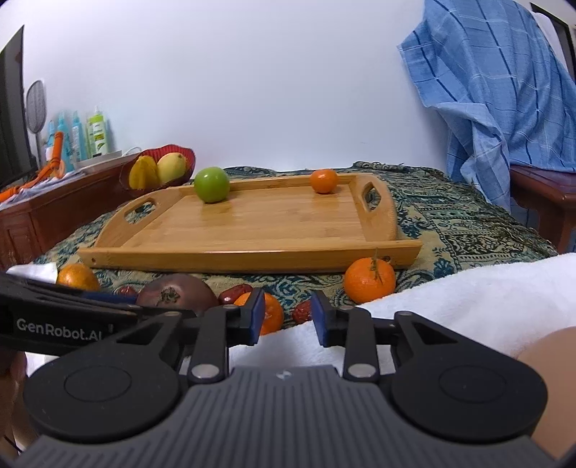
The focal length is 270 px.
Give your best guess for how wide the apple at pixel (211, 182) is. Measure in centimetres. About 5.6 centimetres
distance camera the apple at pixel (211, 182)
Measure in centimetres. About 40.5 centimetres
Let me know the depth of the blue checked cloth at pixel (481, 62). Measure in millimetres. About 480 millimetres
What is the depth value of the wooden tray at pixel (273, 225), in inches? About 12.5 inches
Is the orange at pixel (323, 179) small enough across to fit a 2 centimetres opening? No
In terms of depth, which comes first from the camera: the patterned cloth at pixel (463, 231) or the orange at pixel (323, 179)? The patterned cloth
